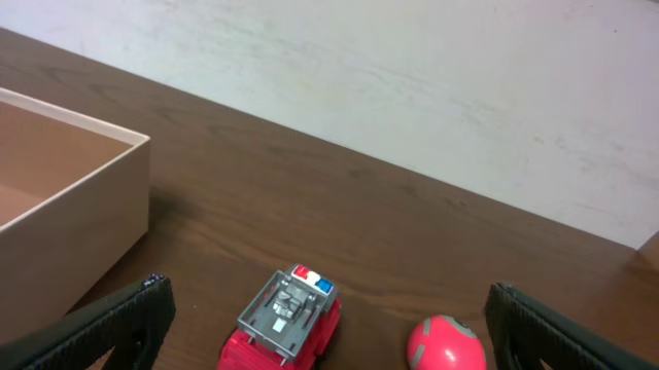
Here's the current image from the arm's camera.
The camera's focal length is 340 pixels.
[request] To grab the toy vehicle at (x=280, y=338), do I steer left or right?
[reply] Left, I think.
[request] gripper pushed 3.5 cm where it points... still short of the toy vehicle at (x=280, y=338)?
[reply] yes
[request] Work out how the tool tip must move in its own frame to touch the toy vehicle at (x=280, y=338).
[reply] It's 2.6 cm left, 8.7 cm down and 6.2 cm forward in the gripper's frame.
